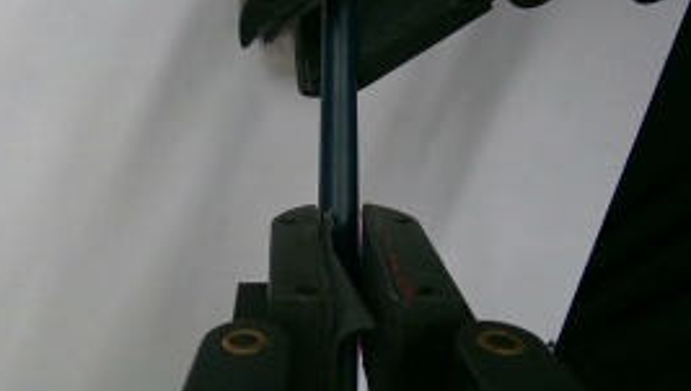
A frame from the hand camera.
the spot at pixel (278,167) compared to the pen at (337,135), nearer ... pen at (337,135)
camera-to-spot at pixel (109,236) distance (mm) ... 178
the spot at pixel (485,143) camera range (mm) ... 197
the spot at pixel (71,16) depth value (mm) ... 180
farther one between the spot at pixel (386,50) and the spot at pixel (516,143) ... spot at pixel (516,143)
